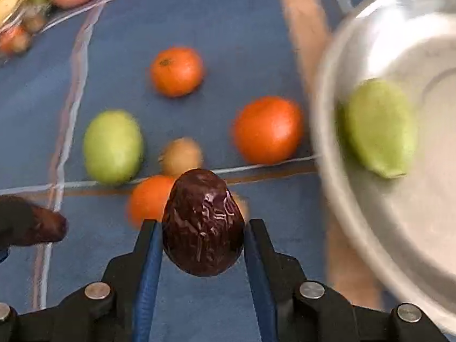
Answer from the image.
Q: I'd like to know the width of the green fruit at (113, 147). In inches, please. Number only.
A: 1.6
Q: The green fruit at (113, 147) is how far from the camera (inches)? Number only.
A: 8.0
